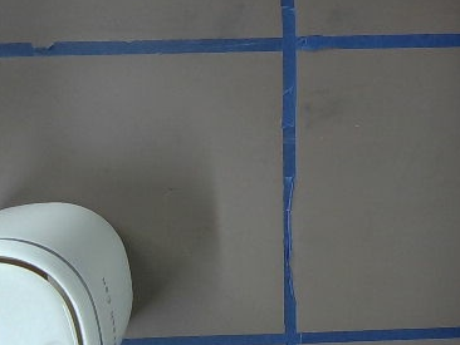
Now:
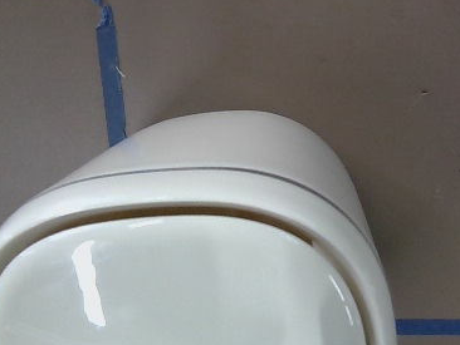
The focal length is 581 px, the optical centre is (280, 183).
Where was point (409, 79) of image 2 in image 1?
[161, 182]
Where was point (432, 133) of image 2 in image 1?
[179, 214]
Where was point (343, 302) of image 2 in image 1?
[60, 306]
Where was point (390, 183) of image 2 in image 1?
[155, 246]
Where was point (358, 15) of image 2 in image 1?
[127, 144]
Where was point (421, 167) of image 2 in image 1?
[174, 235]
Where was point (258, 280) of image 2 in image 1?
[15, 295]
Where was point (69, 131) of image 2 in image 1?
out of view
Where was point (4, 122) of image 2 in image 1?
out of view
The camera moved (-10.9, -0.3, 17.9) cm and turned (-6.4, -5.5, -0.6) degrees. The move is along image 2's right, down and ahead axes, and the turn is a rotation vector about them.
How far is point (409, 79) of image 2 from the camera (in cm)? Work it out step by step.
Same point in image 1: (161, 182)
Lens distortion: small
Corrected for the turn = (161, 182) rotated by (6.4, 5.5, 0.6) degrees = (218, 116)
Disparity in x = 218 - 409 = -191 px
Pixels from centre = 218 - 280 = -62 px
Depth = (focal length * move right - pixels from centre * move ahead) / disparity = (581 * (-10.9) - (-62) * 17.9) / (-191) = (-6332.9 - (-1109.8)) / (-191) = -5223.1 / (-191) = 27.3 cm
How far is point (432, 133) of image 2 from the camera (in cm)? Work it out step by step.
Same point in image 1: (179, 214)
Lens distortion: small
Corrected for the turn = (179, 214) rotated by (6.4, 5.5, 0.6) degrees = (236, 148)
Disparity in x = 236 - 432 = -196 px
Pixels from centre = 236 - 280 = -44 px
Depth = (focal length * move right - pixels from centre * move ahead) / disparity = (581 * (-10.9) - (-44) * 17.9) / (-196) = (-6332.9 - (-787.6)) / (-196) = -5545.3 / (-196) = 28.3 cm
